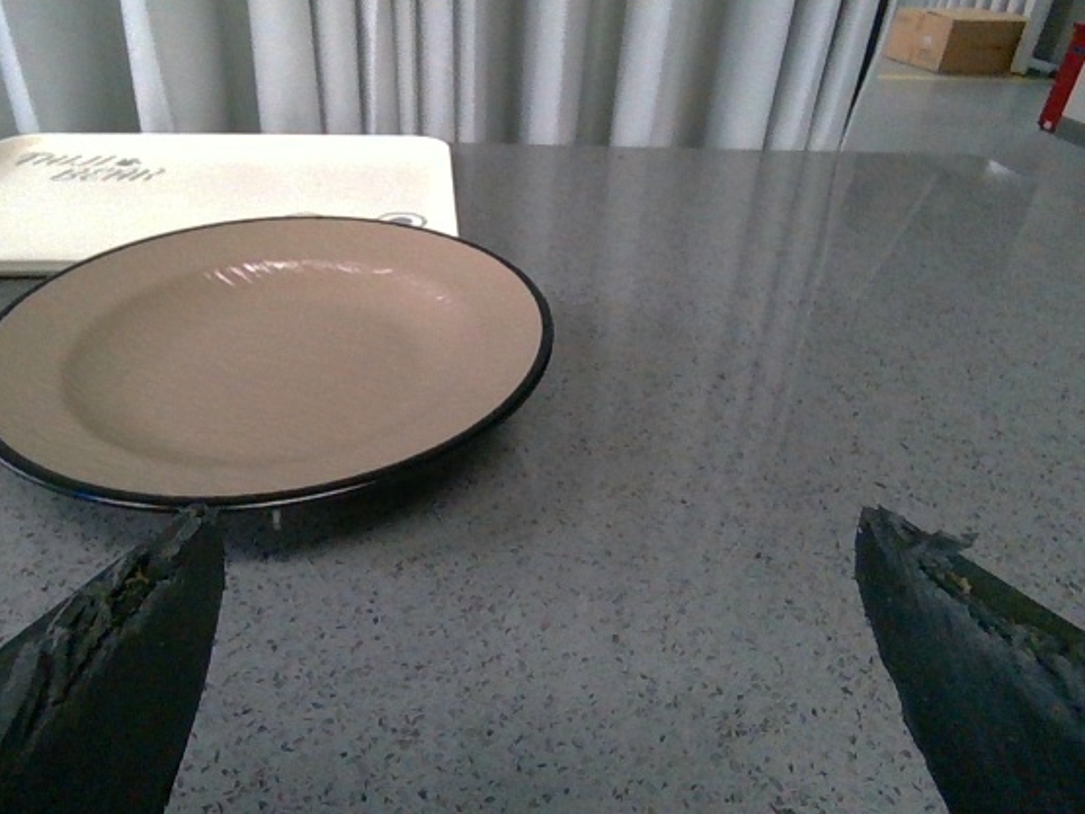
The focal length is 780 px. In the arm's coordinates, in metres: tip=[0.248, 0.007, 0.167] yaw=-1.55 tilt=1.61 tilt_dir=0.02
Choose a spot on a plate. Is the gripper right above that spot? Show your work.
Plate: at (250, 364)
Going straight down, the gripper lands: below the image
Error right in the image ≈ -0.101 m
Error up in the image ≈ 0.222 m
Image right, in the arm's axes = (cos(yaw), sin(yaw)) = (cos(-1.55), sin(-1.55)) = (0.021, -1.000)
Image up, in the arm's axes = (-sin(yaw), cos(yaw)) = (1.000, 0.021)
Move = error right × image right + error up × image up = -0.101 × (0.021, -1.000) + 0.222 × (1.000, 0.021) = (0.220, 0.106) m
Target = tip + move = (0.248, 0.007) + (0.220, 0.106) = (0.468, 0.113) m
Distance to move = √(0.220² + 0.106²) = 0.244 m
Lined up (within 0.02 m)? 0.244 ≥ 0.02, so no
